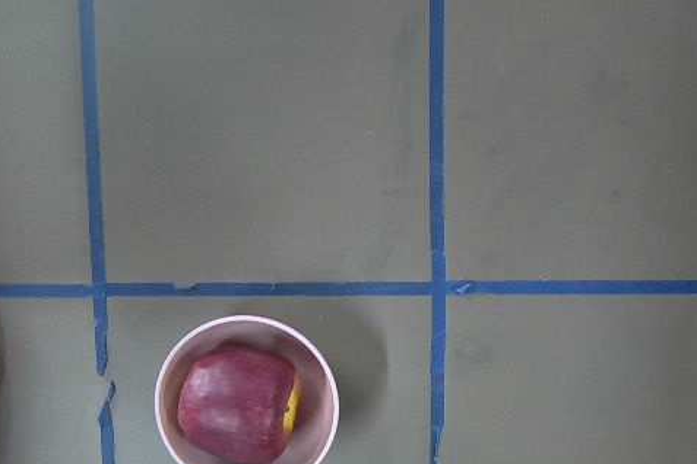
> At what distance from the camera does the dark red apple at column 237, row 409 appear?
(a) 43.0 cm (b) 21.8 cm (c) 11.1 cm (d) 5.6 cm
a
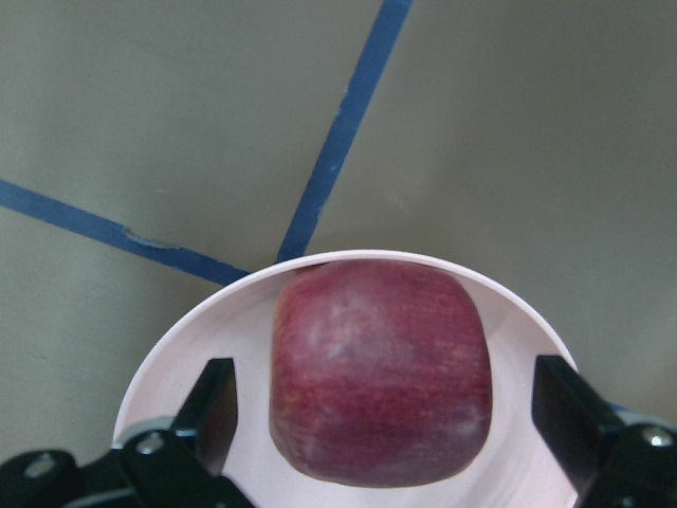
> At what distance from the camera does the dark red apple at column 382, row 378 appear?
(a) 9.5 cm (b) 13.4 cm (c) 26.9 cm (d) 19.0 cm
b
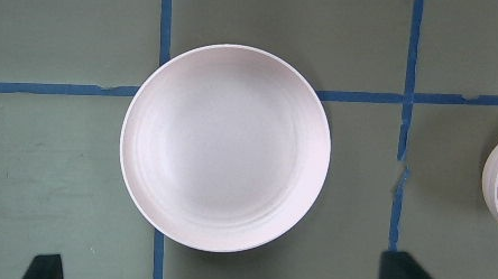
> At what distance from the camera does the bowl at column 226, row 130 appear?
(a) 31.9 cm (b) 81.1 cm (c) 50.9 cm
c
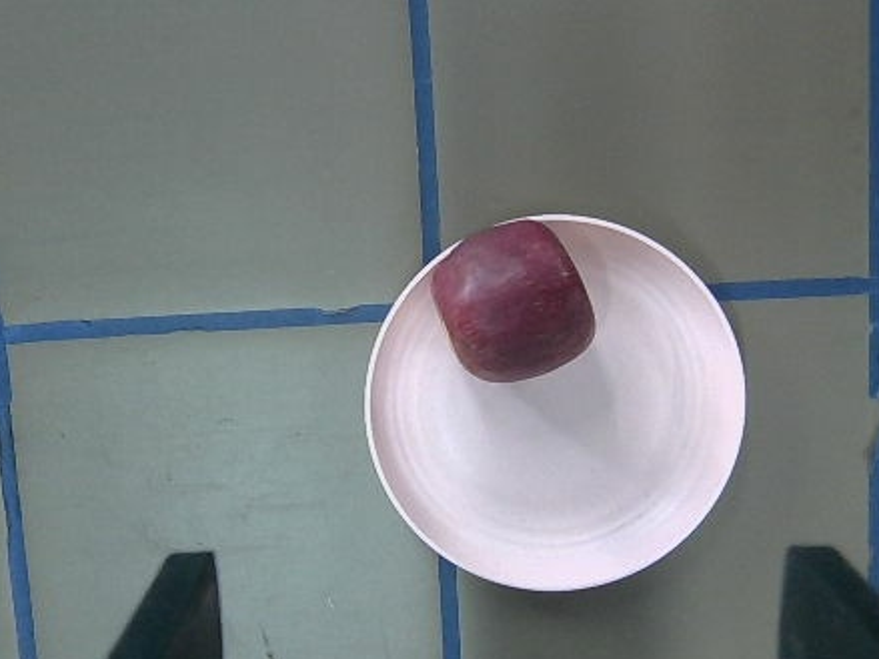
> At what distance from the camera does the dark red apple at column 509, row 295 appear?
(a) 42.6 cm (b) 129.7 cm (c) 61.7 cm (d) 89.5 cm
a
